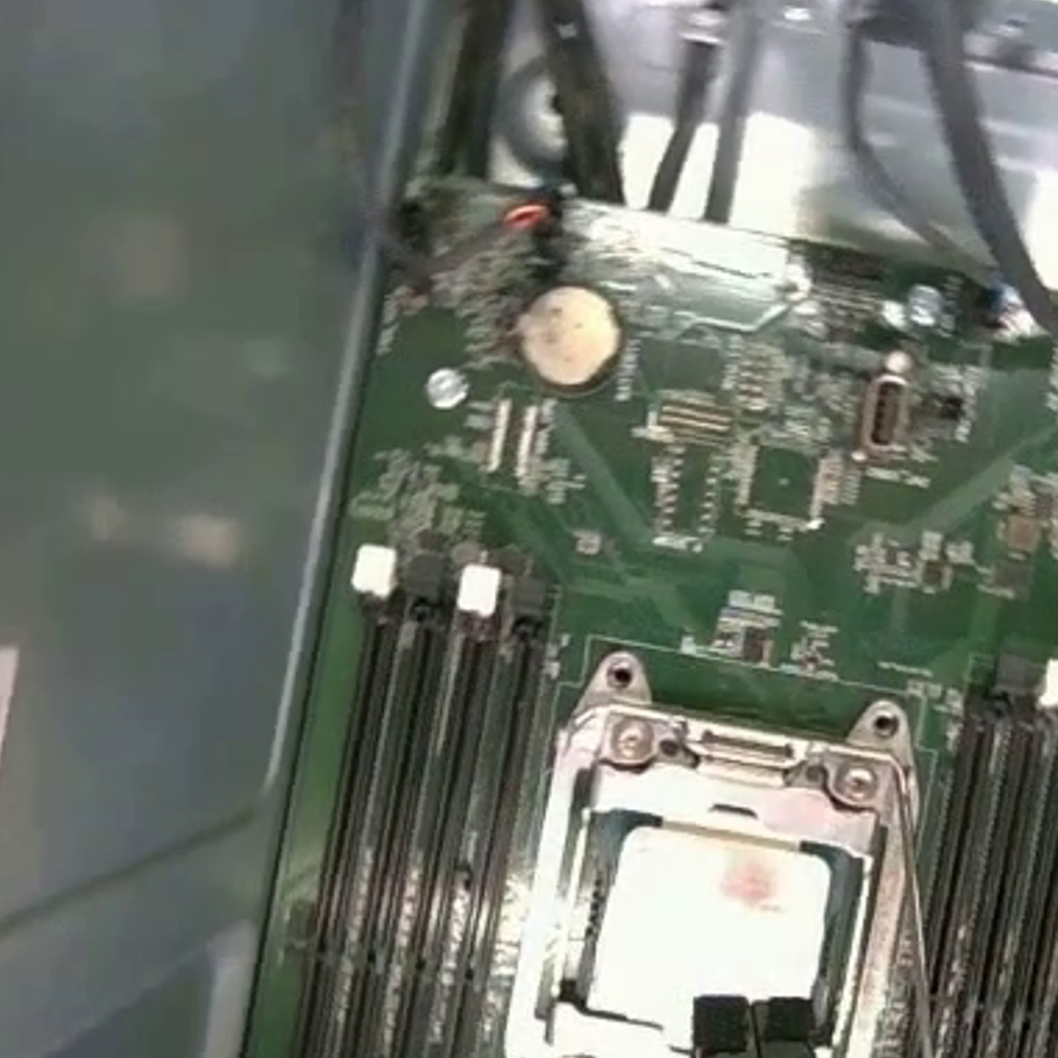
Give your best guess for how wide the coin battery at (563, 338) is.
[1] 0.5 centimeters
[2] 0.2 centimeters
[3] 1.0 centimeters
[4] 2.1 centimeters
4
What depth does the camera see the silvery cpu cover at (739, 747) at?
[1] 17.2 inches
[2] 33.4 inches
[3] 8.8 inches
3
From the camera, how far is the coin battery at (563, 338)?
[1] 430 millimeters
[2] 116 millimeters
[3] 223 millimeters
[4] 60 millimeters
3
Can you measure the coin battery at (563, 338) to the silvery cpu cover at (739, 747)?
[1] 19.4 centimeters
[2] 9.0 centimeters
2
